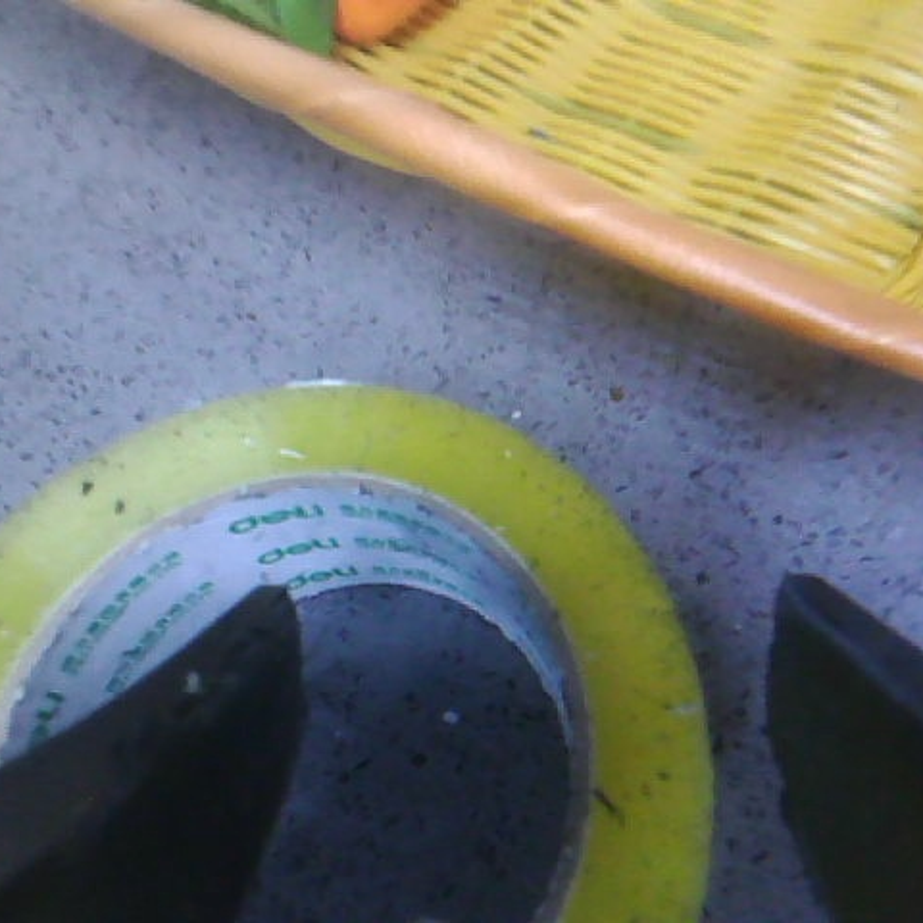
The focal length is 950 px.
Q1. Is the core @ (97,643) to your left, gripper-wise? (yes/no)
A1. Yes

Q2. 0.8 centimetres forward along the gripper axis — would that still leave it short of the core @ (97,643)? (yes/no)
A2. Yes

